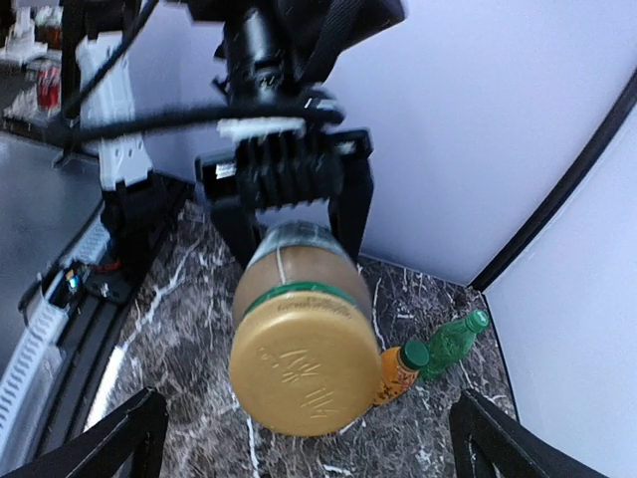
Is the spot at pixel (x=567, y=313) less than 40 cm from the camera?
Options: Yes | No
No
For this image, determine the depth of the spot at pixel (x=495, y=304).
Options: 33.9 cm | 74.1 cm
74.1 cm
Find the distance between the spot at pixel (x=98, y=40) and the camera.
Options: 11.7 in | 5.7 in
11.7 in
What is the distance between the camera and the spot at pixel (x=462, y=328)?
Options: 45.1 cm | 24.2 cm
45.1 cm
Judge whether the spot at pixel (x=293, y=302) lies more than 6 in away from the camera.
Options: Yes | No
No
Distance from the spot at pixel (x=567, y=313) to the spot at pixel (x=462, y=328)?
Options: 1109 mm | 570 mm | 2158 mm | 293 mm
293 mm
